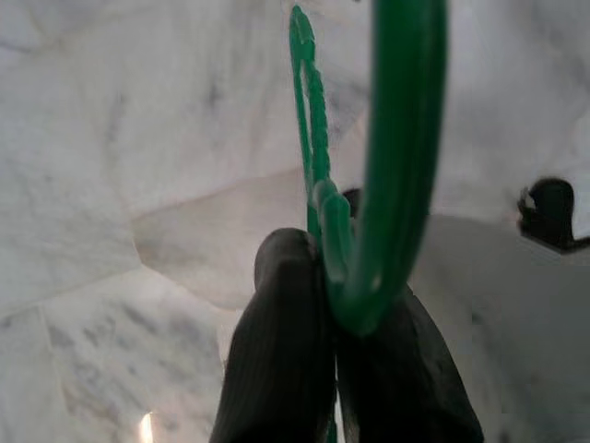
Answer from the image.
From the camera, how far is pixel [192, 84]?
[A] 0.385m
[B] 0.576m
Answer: [B] 0.576m
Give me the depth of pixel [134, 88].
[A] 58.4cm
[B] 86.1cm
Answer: [A] 58.4cm
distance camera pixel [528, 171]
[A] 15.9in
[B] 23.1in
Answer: [B] 23.1in
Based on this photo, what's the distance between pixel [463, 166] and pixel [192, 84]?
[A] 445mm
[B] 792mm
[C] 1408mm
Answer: [A] 445mm
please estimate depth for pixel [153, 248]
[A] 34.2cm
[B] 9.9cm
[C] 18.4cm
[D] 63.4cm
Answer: [D] 63.4cm
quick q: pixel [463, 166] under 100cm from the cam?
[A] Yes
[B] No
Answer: [A] Yes
